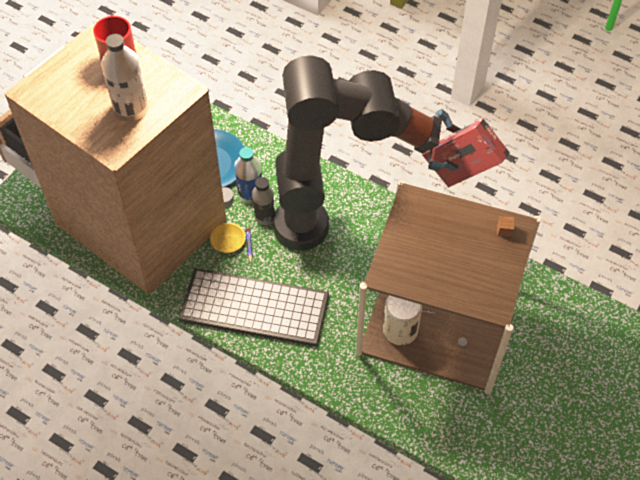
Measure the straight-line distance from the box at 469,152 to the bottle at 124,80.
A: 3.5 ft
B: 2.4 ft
B
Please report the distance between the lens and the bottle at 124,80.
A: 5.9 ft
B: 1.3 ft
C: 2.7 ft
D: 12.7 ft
A
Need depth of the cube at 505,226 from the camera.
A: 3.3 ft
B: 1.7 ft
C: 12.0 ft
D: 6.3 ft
D
